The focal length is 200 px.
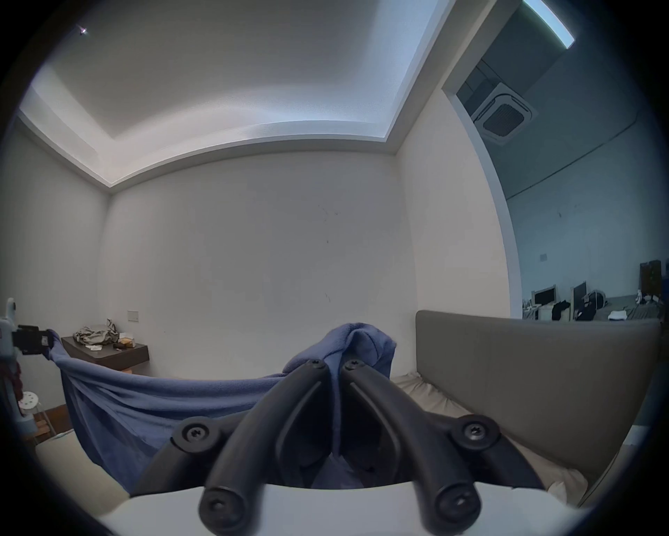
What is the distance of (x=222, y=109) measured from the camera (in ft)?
4.009

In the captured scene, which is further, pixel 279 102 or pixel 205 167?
pixel 205 167

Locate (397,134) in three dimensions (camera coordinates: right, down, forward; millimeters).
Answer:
(523, -1096, 1337)

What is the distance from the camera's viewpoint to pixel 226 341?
49.04 inches

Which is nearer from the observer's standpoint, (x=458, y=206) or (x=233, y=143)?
(x=458, y=206)

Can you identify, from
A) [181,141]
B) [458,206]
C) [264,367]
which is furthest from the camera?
[181,141]

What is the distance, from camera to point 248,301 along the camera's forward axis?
1306mm

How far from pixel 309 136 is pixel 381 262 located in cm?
116.7

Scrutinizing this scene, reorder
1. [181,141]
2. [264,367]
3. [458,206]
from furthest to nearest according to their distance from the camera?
[181,141] → [264,367] → [458,206]

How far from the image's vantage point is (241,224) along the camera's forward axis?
4.517 feet

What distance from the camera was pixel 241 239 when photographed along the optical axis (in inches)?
53.59

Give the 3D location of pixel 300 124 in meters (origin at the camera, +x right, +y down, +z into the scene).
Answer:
(-0.303, -1.288, 1.462)

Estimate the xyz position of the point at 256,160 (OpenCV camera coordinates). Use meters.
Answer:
(-0.665, -0.928, 1.464)

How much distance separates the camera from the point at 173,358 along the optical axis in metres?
1.165

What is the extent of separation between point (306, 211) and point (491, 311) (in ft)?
4.359

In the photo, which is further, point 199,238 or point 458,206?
point 199,238

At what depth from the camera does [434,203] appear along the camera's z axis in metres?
1.141

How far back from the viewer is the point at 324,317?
1.342 m

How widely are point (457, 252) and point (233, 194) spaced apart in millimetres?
1643

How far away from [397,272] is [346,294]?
16.65 inches

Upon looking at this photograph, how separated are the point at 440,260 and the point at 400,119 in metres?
1.082

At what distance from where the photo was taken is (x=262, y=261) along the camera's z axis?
1355mm

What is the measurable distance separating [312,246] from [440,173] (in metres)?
0.997
